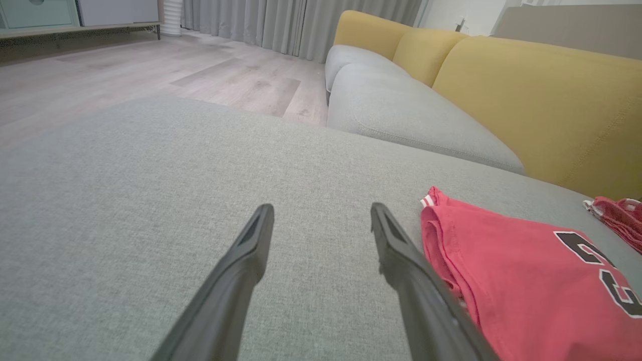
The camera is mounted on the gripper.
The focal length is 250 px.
* **distance from camera to the surface at [444, 59]:** 150.1 centimetres
* **true distance the surface at [305, 34] to the garment at [527, 285]:** 378.2 centimetres
* **depth at the garment at [527, 285]:** 19.5 centimetres
* **the surface at [173, 53] vs the surface at [88, 197] farther:** The surface at [173, 53]
* **distance from the surface at [88, 197] to the surface at [173, 53]:** 245.5 centimetres
* **lens-to-surface at [375, 81] distance:** 101.0 centimetres
* **the surface at [580, 97] distance from viewpoint:** 63.5 centimetres
